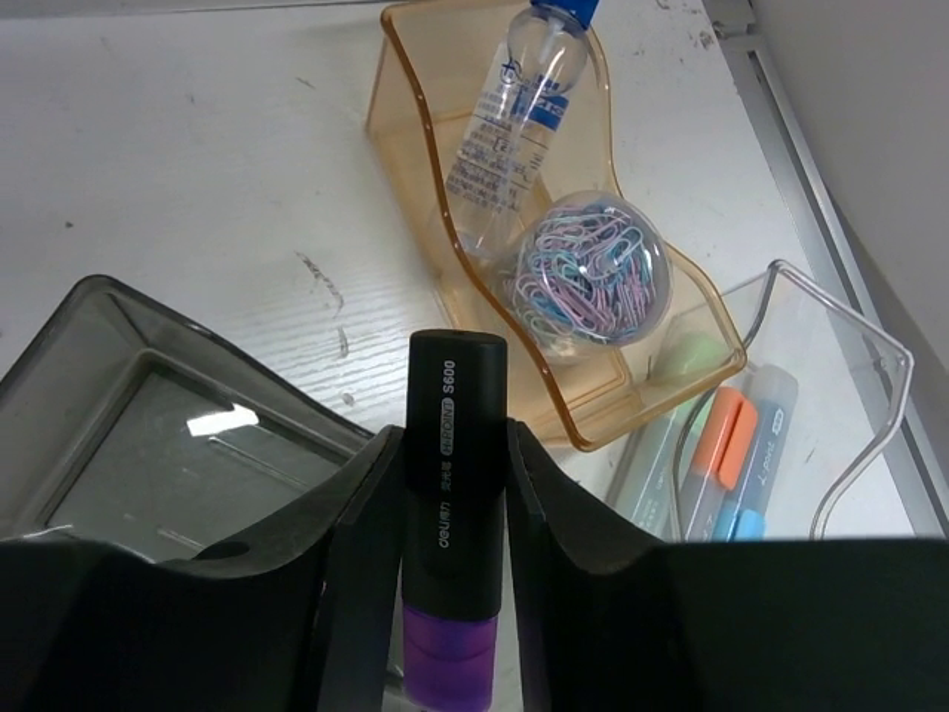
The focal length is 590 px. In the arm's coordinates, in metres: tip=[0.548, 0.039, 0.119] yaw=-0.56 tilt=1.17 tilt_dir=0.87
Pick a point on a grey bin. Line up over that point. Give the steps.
Grey bin: pixel (178, 462)
Where the gripper would land: (456, 436)
Error right in the picture ≈ -0.076 m
Error up in the picture ≈ -0.001 m
Picture right, in the arm's axes = (cos(yaw), sin(yaw)) = (cos(-0.56), sin(-0.56)) = (0.847, -0.531)
Picture up, in the arm's axes = (-sin(yaw), cos(yaw)) = (0.531, 0.847)
Move = error right * picture right + error up * picture up = -0.076 * (0.847, -0.531) + (-0.001) * (0.531, 0.847) = (-0.065, 0.040) m
Goal = tip + move = (0.548, 0.039) + (-0.065, 0.040) = (0.483, 0.079) m
Distance to move = sqrt((-0.065)^2 + 0.040^2) = 0.076 m
Lined up before the move (within 0.02 m)? 0.076 >= 0.02, so no
